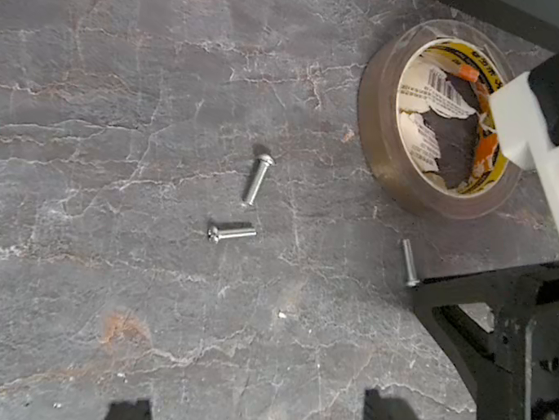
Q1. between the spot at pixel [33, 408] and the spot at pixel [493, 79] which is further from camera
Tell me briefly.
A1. Farther: the spot at pixel [493, 79]

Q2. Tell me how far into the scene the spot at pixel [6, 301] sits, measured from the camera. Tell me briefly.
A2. Roughly 21.3 centimetres.

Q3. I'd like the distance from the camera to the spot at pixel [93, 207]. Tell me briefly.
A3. Maybe 22.8 centimetres.

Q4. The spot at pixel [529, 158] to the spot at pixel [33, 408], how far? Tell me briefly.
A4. Around 21.5 centimetres, point to point.

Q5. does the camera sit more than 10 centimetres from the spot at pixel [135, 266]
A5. yes

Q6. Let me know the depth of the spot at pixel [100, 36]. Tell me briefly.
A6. 23.0 centimetres or so.

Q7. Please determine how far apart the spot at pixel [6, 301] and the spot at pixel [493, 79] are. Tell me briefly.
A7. It comes to 26.7 centimetres.

